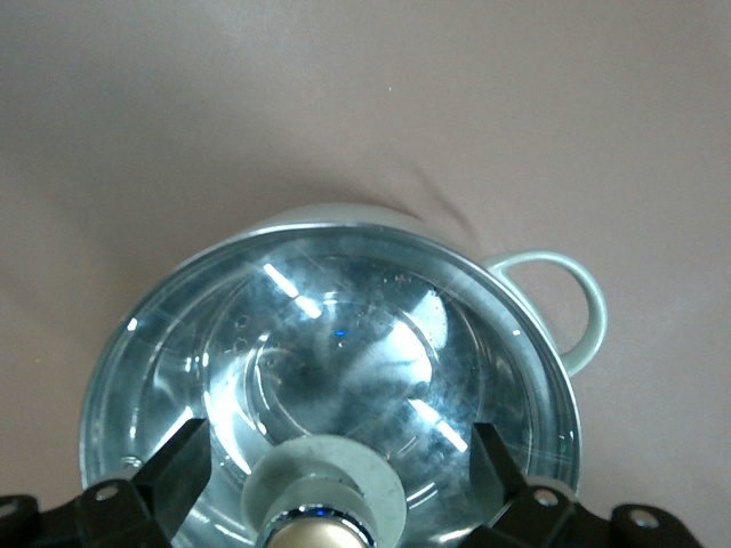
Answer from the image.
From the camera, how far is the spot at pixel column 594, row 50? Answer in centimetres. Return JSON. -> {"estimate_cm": 31.1}
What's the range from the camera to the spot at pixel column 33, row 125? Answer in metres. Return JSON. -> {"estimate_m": 0.308}
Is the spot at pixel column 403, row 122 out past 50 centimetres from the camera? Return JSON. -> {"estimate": false}
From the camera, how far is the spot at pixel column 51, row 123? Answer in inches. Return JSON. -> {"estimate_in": 12.2}
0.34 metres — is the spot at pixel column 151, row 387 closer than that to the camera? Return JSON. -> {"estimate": true}
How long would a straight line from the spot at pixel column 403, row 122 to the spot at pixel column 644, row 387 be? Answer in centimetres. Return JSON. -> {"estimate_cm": 28.7}
